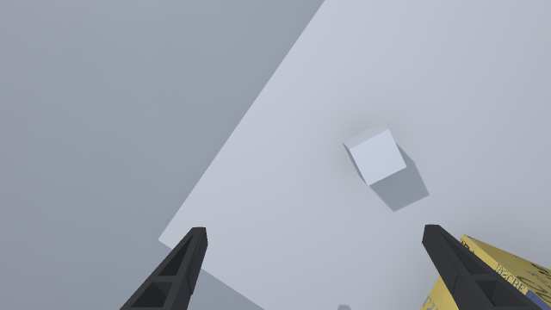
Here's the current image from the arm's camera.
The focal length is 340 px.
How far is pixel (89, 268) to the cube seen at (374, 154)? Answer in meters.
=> 0.199
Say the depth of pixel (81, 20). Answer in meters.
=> 0.197
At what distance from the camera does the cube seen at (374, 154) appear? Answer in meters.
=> 0.184
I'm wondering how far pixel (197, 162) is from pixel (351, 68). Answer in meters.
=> 0.108
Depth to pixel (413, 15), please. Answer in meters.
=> 0.191
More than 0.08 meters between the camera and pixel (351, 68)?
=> yes
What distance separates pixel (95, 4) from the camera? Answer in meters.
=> 0.195
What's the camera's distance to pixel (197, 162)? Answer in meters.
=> 0.212
